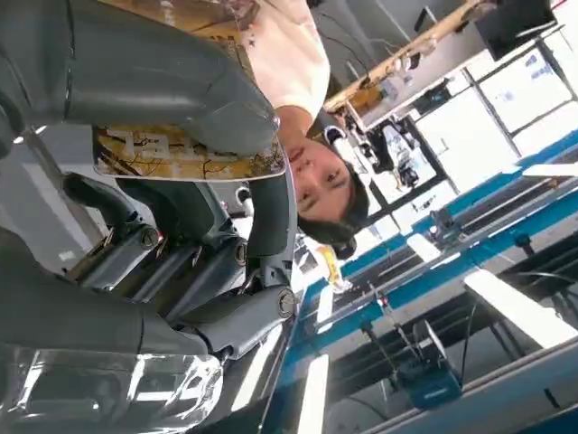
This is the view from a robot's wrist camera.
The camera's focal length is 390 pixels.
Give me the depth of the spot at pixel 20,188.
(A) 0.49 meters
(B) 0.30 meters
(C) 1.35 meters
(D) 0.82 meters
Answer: C
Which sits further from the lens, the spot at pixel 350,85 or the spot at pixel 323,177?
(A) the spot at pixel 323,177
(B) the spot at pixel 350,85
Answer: B
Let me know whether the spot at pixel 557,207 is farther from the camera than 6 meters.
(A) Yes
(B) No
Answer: B
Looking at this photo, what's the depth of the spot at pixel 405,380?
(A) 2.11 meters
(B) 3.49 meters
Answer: A
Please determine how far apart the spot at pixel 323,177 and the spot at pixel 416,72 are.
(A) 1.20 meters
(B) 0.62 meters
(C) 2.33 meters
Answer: C
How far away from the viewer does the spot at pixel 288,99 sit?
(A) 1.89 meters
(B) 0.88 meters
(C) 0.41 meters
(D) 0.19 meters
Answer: B
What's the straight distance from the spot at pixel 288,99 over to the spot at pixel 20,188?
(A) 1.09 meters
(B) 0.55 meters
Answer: A
